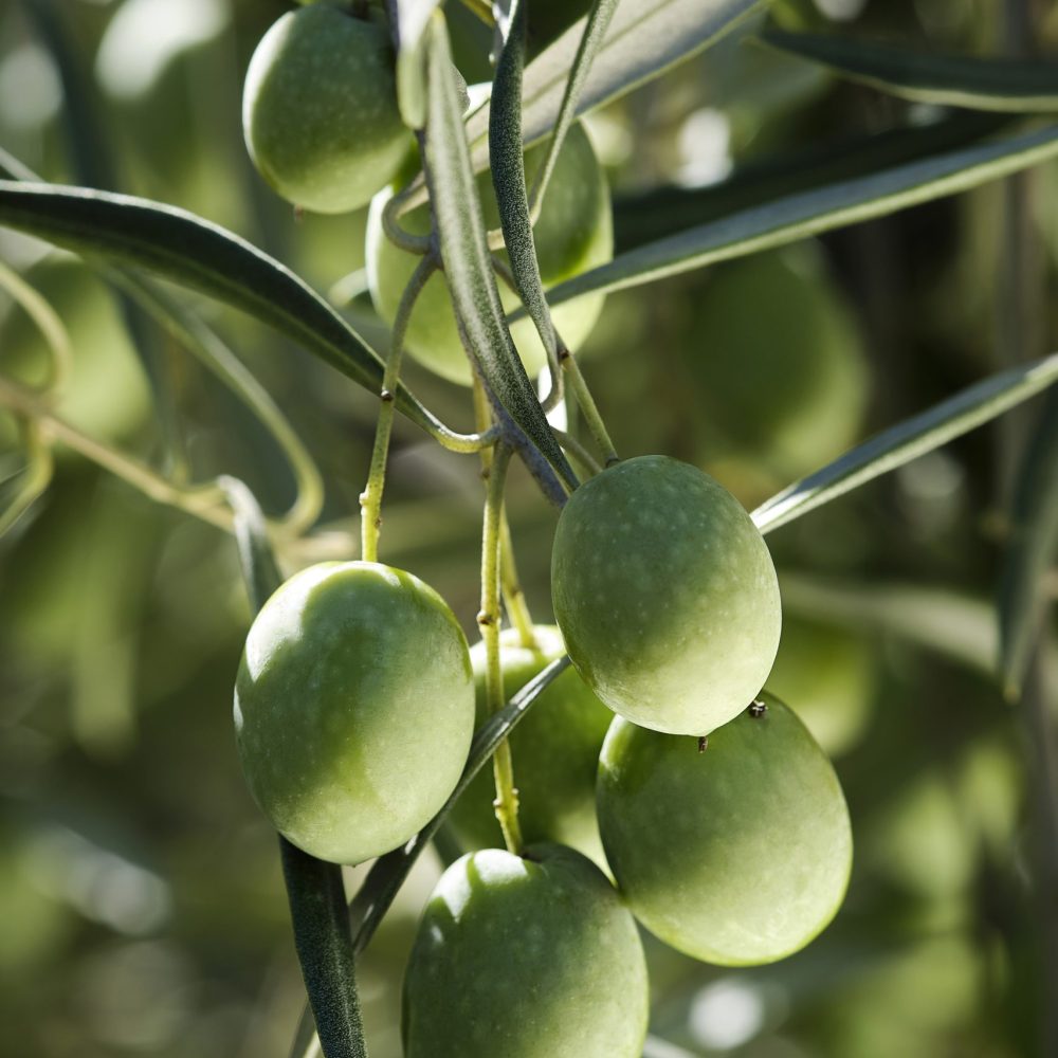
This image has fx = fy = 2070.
lens-to-olive fruit at (353, 708) distance - 16.1 centimeters
the olive fruit at (353, 708) width (real) - 1.9 centimeters
the olive leaf at (476, 259) observed depth - 15.9 centimeters
the fruit stem at (493, 640) longest visible dimension - 3.4 centimeters
true distance the olive leaf at (476, 259) to the olive fruit at (353, 708) - 3.6 centimeters
